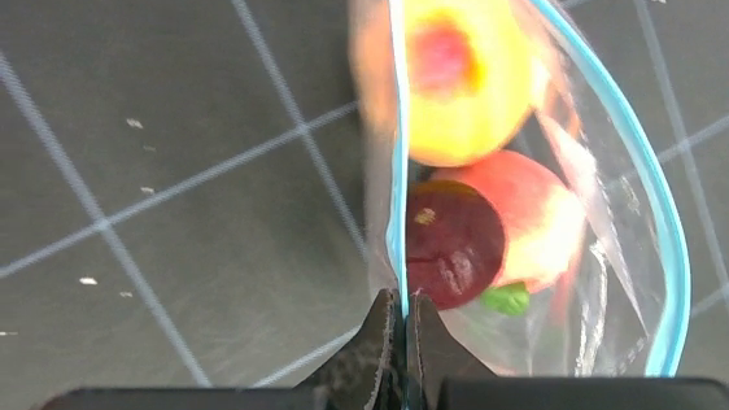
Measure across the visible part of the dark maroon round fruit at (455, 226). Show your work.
Real size ≈ 4.8 cm
Edges: (455, 182), (455, 306)
Size in the image = 306 - 182 = 124 px
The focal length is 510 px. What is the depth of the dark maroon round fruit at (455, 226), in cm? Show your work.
Depth = focal length * real size / size in the image = 510 * 4.8 / 124 = 19.7 cm
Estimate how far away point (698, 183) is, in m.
0.332
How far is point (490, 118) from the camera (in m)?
0.190
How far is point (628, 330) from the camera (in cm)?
33.7
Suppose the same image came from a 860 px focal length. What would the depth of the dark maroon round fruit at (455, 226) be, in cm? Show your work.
Depth = focal length * real size / size in the image = 860 * 4.8 / 124 = 33.3 cm
